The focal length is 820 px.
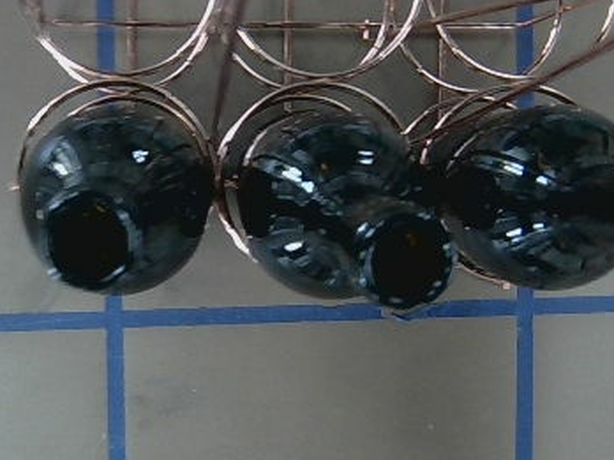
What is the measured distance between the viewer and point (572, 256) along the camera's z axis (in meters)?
0.312

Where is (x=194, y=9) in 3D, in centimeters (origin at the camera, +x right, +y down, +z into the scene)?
(-6.3, -12.3, 45.4)

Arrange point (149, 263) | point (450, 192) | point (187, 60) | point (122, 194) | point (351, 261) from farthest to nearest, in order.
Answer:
point (187, 60) → point (450, 192) → point (149, 263) → point (351, 261) → point (122, 194)

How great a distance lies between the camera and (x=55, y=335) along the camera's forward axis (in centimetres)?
45.2

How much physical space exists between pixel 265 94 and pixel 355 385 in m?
0.176

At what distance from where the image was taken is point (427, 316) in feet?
1.586

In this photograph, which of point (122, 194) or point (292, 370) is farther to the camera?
point (292, 370)

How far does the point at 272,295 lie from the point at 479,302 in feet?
0.396

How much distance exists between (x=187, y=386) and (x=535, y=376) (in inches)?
8.03

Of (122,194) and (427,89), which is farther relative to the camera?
(427,89)

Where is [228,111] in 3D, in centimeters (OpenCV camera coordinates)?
(-4.4, -6.7, 46.0)

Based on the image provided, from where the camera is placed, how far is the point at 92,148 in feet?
0.930

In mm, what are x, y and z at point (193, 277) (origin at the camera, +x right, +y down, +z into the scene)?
(-65, 27, 462)

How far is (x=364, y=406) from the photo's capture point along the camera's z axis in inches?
18.92

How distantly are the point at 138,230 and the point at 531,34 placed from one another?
341mm

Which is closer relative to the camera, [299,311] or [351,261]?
[351,261]

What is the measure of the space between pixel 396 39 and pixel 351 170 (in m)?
0.179

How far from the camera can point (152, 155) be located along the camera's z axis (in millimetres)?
290

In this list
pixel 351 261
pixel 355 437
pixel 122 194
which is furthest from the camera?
pixel 355 437

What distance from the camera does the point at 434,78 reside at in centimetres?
47.1

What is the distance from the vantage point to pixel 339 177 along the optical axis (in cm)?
29.3

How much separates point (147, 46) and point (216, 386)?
0.198 metres

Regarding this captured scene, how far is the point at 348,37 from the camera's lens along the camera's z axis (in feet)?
1.533
